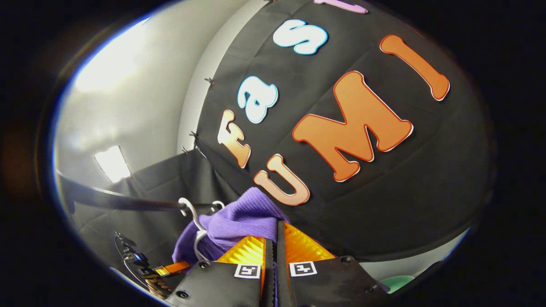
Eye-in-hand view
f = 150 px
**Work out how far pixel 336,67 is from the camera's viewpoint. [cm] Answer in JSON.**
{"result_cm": 39.8}

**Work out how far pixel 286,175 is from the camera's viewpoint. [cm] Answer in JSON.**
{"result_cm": 69.6}

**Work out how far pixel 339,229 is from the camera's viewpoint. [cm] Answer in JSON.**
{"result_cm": 68.4}

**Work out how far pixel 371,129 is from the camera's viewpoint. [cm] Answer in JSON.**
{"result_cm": 40.6}

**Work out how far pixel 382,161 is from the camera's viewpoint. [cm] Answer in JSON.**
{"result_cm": 41.8}

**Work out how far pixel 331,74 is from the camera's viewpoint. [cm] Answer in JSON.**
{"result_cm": 42.1}

